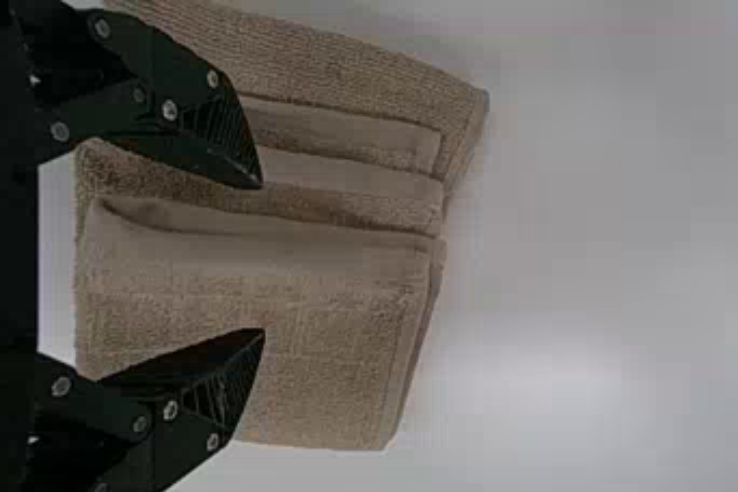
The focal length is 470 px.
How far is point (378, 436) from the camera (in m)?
0.272
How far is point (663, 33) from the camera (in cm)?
25.9
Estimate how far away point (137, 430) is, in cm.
12.3
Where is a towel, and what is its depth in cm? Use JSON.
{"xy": [193, 272], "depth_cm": 20.6}
